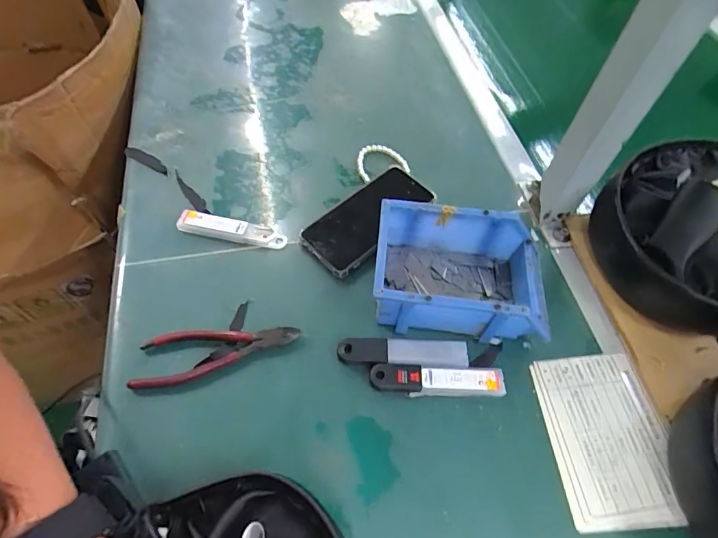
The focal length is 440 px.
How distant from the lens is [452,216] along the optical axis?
467 millimetres

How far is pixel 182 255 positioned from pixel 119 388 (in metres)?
0.160

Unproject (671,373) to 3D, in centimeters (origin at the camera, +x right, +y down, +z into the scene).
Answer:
(31.4, 10.5, 44.2)

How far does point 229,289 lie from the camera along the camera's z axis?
0.493 meters

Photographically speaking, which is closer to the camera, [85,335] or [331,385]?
[331,385]

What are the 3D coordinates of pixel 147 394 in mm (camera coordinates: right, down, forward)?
(-200, 119, 418)

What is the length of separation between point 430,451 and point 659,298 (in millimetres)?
283

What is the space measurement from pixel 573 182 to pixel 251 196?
381mm

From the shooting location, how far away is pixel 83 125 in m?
0.632

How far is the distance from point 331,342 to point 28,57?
3.464 ft

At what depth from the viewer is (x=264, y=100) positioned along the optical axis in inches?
26.29

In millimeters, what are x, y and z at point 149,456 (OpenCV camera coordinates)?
(-185, 166, 390)

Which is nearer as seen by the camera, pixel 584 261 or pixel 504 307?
pixel 504 307

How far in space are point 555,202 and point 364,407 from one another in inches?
12.72

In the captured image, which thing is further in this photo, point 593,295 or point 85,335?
point 85,335

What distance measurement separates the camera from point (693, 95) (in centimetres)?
95.8

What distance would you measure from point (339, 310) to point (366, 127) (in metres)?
0.303

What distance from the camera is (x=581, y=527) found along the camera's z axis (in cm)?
37.5

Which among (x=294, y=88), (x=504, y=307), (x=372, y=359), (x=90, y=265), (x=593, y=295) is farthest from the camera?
(x=90, y=265)

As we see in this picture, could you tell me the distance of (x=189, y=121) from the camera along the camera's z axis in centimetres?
63.2

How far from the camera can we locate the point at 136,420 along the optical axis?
405mm

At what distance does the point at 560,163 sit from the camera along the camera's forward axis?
1.644ft

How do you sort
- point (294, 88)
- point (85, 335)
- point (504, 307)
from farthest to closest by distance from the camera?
point (85, 335)
point (294, 88)
point (504, 307)
